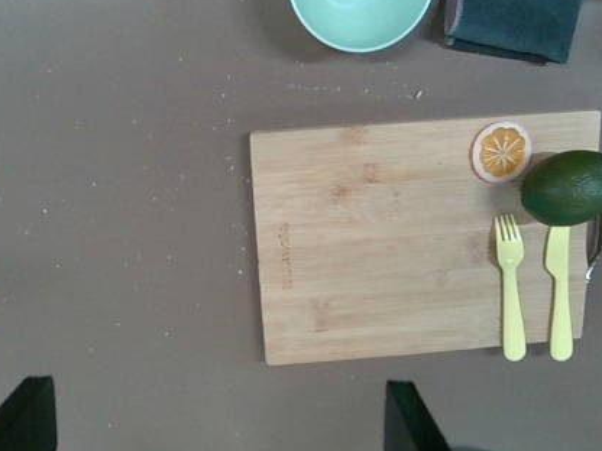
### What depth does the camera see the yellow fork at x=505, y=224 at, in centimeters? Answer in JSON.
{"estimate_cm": 53.2}

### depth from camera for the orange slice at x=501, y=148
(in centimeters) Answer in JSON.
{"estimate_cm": 51.4}

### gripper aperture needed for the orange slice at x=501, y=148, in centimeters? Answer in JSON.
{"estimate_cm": 5.4}

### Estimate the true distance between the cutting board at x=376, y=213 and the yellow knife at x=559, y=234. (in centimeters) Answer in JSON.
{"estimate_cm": 18.1}

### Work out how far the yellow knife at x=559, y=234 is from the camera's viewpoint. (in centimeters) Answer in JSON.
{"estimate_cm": 53.8}

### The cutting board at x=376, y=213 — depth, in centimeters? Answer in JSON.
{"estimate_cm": 52.9}

